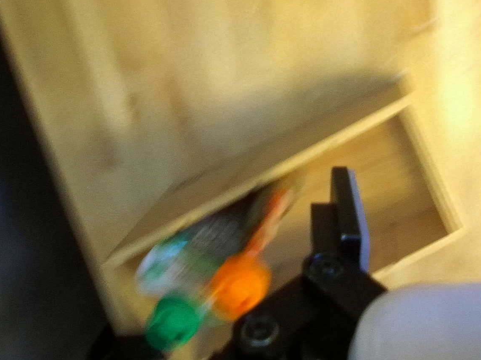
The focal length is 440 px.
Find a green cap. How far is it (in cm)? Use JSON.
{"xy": [173, 324], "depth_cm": 28.6}
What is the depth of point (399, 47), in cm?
36.3
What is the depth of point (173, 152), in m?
0.432
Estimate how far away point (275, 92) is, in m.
0.394
